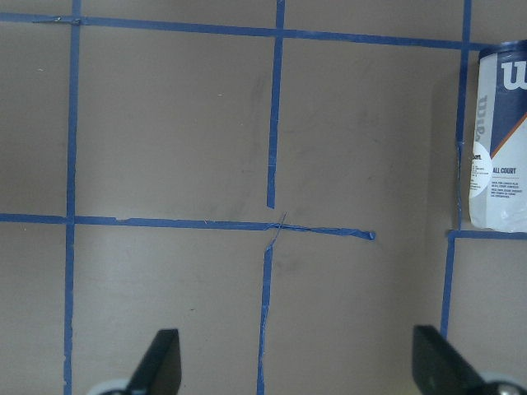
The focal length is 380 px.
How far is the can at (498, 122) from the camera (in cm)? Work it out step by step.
Actual span ≈ 21.2 cm
Edges: (498, 44), (498, 230)
Span in pixels = 230 - 44 = 186 px
Depth = focal length × actual span / span in pixels = 380 × 21.2 / 186 = 43.3 cm
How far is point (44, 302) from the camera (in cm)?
47.7
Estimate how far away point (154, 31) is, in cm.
46.1
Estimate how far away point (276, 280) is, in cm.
49.1
